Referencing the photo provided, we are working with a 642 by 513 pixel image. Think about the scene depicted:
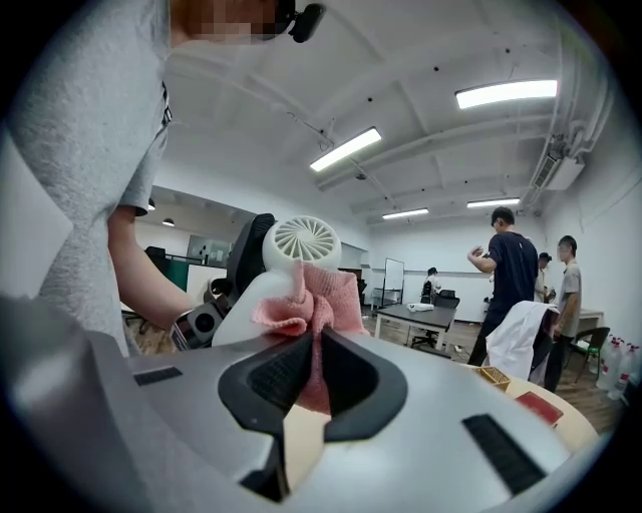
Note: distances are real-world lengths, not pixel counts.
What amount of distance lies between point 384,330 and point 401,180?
355.5 cm

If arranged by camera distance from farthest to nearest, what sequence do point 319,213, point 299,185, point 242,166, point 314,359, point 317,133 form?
1. point 319,213
2. point 299,185
3. point 242,166
4. point 317,133
5. point 314,359

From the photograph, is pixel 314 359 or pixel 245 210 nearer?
pixel 314 359

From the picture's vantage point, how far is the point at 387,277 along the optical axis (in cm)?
405.4

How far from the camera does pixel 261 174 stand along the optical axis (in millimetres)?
2946

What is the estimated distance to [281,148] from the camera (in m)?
2.829

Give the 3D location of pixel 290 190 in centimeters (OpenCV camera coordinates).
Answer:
(-70.4, -151.7, 341.6)

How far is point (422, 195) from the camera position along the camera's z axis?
11.256 ft

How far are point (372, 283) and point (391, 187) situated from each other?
3.253m

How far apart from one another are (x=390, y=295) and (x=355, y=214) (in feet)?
9.313

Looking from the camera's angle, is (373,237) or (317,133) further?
(373,237)

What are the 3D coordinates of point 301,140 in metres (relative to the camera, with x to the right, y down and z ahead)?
(-0.368, -2.264, 2.586)

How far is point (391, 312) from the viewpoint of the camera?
1.682m

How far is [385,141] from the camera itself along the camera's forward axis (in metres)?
2.341

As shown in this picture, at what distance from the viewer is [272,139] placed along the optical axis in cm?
258.3

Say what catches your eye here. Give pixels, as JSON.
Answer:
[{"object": "pink cloth", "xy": [311, 296]}]

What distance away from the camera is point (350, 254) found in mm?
5497

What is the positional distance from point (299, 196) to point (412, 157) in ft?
8.576
